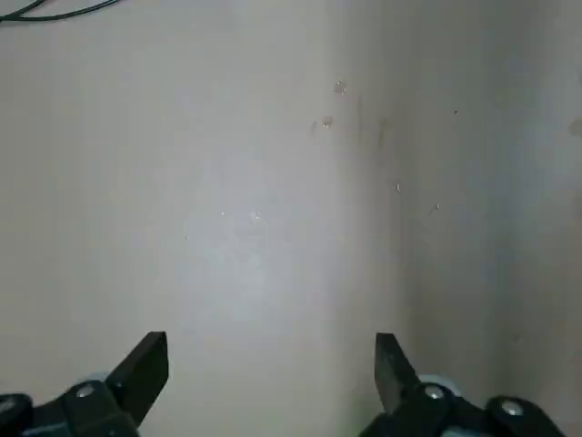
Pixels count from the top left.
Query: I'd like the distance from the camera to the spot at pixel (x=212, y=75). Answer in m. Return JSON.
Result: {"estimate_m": 0.536}
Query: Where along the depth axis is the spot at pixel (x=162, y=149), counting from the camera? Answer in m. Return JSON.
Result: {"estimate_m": 0.565}
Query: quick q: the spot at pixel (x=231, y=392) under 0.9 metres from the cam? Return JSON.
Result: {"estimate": true}
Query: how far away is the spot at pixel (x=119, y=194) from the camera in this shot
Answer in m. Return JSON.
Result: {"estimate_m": 0.586}
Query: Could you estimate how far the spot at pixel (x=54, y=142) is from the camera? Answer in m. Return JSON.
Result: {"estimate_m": 0.572}
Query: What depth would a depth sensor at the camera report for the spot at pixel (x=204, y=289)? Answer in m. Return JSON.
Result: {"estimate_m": 0.615}
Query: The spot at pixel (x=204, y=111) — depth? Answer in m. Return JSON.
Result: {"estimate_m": 0.549}
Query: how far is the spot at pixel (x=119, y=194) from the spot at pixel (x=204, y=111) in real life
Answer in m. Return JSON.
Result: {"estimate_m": 0.200}
